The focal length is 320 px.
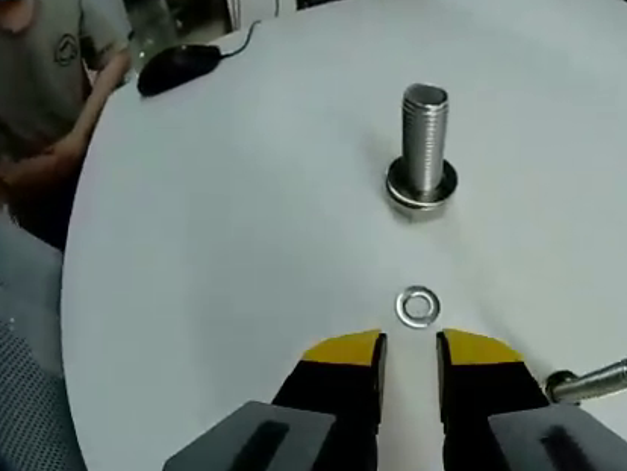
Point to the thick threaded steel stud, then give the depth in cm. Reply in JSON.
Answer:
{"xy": [423, 146], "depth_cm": 12.3}

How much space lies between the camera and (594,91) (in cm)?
18.1

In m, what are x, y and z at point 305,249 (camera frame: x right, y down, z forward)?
(-0.004, 0.007, 0.163)

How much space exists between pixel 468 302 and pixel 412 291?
0.084 ft

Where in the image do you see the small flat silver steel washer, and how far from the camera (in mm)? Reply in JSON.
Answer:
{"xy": [418, 308], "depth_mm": 132}

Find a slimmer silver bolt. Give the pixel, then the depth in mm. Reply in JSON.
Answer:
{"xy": [597, 379], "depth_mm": 58}

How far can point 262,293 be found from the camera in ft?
0.509

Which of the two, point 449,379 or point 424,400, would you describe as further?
point 424,400

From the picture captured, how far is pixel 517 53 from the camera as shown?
0.232 meters

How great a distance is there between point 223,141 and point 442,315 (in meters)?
0.193

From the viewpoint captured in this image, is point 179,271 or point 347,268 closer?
point 347,268

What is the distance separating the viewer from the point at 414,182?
0.142m

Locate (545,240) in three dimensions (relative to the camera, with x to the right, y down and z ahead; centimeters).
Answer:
(11.6, 0.6, 13.1)

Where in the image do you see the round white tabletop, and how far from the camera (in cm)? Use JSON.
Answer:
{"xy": [199, 283], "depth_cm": 16.6}

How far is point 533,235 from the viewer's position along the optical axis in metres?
0.134

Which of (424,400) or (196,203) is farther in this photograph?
(196,203)

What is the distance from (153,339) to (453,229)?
0.171 m

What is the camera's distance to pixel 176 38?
8.900ft

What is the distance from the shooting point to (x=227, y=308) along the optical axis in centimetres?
15.5

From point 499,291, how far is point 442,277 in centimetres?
2.7

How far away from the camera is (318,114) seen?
0.225 m
